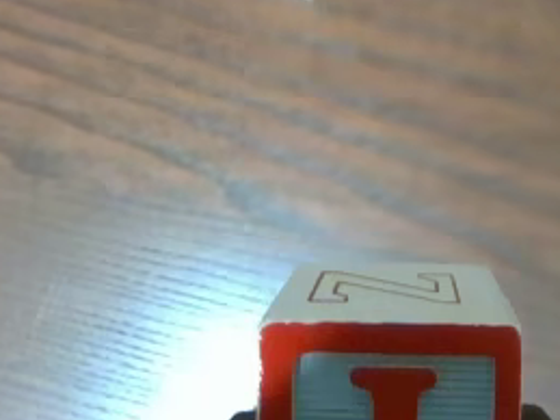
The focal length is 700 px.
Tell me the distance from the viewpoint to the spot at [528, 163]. Close to 218 mm.
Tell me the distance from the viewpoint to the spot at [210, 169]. Close to 248 mm.
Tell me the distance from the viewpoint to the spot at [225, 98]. Close to 244 mm.
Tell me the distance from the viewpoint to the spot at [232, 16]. Close to 241 mm.
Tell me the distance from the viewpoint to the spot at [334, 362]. Close to 79 mm.
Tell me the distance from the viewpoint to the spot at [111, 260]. Close to 262 mm.
